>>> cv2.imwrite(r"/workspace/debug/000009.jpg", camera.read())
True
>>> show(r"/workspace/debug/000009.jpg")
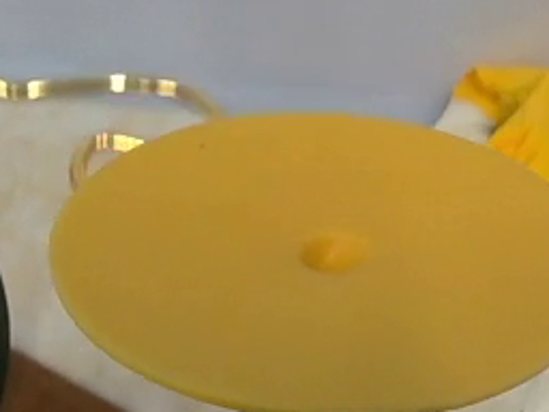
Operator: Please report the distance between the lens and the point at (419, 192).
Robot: Close to 12.8 cm.
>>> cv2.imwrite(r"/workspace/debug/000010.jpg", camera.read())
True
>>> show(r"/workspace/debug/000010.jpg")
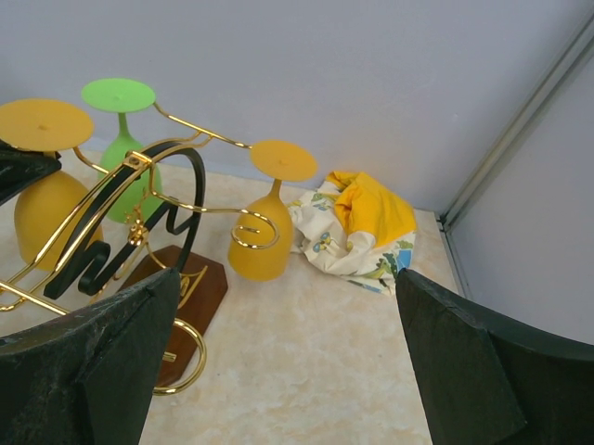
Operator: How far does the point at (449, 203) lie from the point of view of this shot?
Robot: 81.4 cm or so.
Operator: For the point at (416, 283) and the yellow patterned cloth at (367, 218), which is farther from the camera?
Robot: It would be the yellow patterned cloth at (367, 218).
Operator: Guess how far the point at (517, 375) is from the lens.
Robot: The depth is 7.0 cm.
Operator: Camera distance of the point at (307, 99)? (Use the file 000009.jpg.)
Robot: I'd say 61.0 cm.
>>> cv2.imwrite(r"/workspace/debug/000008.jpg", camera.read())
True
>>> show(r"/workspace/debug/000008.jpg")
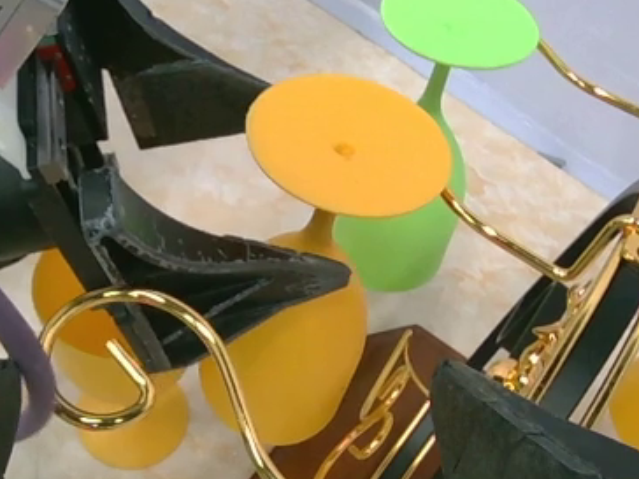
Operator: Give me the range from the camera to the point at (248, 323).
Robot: 26.4 cm or so.
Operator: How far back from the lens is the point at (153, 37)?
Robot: Roughly 27.1 cm from the viewpoint.
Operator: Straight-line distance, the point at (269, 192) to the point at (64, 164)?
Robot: roughly 37.7 cm
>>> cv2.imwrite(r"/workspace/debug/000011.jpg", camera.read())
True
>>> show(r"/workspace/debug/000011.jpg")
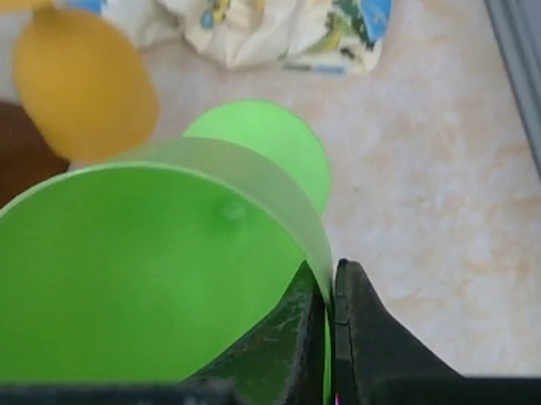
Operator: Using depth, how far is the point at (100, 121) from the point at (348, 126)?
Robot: approx 23.1 cm
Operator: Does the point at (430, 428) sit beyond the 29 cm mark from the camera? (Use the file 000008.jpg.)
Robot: Yes
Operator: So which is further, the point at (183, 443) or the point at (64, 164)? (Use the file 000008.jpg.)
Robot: I think the point at (183, 443).
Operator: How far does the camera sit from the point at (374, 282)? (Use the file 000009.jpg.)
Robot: Depth: 11.0 cm.
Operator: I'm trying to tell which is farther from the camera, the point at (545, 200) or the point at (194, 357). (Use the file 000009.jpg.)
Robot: The point at (545, 200) sits farther back.
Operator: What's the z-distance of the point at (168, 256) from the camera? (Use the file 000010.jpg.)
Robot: About 56.9 cm from the camera.
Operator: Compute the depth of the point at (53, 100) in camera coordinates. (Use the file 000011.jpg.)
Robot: Approximately 36.4 cm.
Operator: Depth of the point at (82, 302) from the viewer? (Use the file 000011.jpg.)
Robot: That's 16.2 cm.
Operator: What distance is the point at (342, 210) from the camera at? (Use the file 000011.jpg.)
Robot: About 51.3 cm.
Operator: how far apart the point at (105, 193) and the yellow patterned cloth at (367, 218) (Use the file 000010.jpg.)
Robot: Somewhere around 41.7 cm.
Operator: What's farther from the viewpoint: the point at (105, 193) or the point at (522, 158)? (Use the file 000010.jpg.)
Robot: It's the point at (522, 158).
